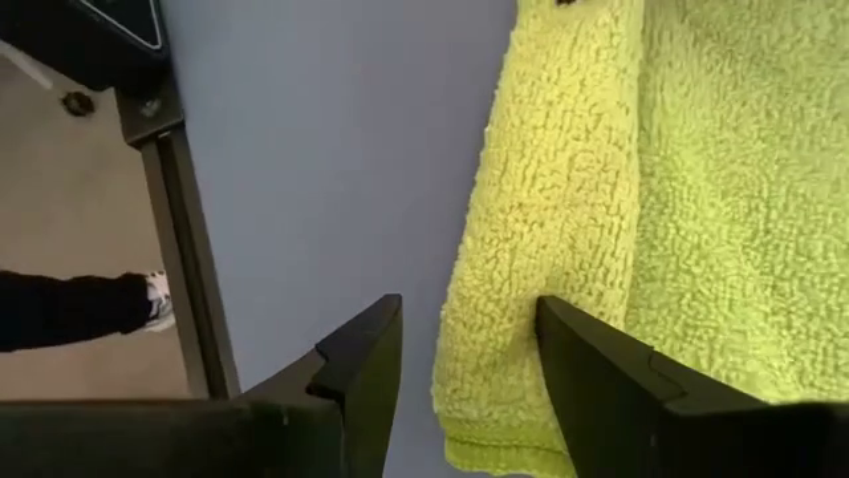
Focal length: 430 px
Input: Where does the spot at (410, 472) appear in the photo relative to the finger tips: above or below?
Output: below
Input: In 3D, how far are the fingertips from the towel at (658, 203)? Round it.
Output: 7 cm
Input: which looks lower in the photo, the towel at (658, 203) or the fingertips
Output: the fingertips
